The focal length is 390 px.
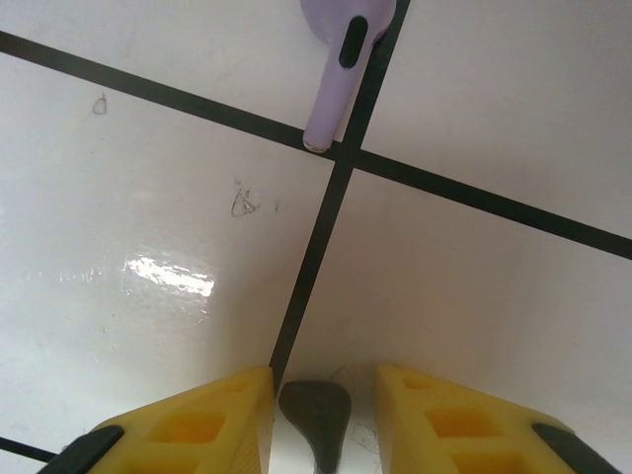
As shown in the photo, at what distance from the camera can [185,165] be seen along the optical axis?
0.082 metres

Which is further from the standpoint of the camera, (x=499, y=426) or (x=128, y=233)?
(x=128, y=233)

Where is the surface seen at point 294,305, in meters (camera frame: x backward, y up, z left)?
(-0.089, -0.015, 0.005)

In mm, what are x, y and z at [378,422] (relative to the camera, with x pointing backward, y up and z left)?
(-89, -41, -14)

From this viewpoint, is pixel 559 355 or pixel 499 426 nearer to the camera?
pixel 499 426

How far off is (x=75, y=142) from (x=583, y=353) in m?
0.121

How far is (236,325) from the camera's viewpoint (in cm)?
9.1

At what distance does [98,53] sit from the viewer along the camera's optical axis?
77mm

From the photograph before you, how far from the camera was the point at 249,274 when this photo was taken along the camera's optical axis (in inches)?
3.44

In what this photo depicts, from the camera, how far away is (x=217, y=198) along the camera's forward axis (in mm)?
84

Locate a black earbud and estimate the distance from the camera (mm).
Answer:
(316, 420), 93 mm

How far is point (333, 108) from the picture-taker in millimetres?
71

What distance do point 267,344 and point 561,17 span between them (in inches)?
3.50

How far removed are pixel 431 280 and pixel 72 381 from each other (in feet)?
0.301

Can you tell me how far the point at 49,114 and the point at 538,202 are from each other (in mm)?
103

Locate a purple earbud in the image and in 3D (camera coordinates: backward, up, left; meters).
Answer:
[336, 90], at (-0.069, 0.027, -0.004)

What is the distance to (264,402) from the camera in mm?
80

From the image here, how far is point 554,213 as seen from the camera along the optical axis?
8.0cm
